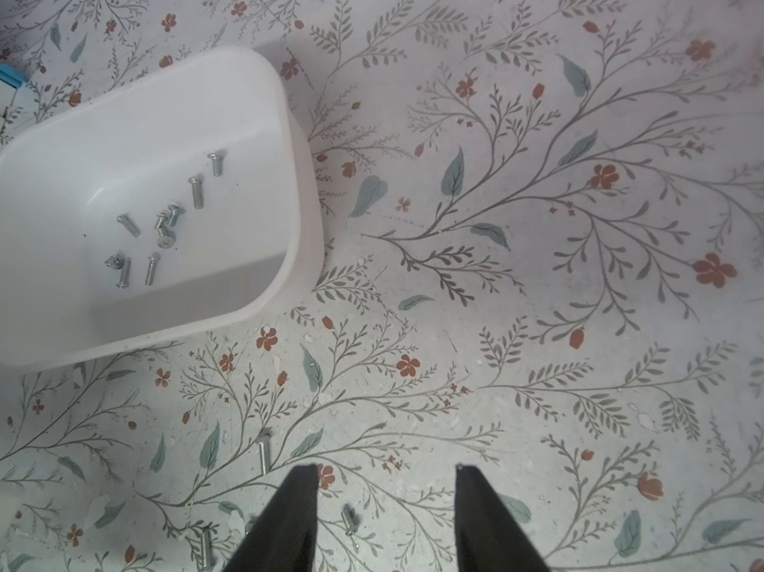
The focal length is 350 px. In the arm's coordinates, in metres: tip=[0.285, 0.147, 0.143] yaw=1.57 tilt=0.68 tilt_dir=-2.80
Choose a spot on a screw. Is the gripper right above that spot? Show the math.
Screw: pixel (196, 181)
Where the gripper would land: (441, 409)
Offset right in the image ~ -0.189 m
Offset up in the image ~ 0.156 m
Image right, in the arm's axes = (cos(yaw), sin(yaw)) = (cos(1.57), sin(1.57)) = (0.001, 1.000)
Image up, in the arm's axes = (-sin(yaw), cos(yaw)) = (-1.000, 0.001)
Move = offset right * image right + offset up * image up = -0.189 * (0.001, 1.000) + 0.156 * (-1.000, 0.001) = (-0.156, -0.189) m
New position = tip + move = (0.285, 0.147) + (-0.156, -0.189) = (0.129, -0.042) m
Length of the move = sqrt((-0.156)**2 + (-0.189)**2) = 0.245 m
Lined up (within 0.02 m)? 0.245 >= 0.02, so no
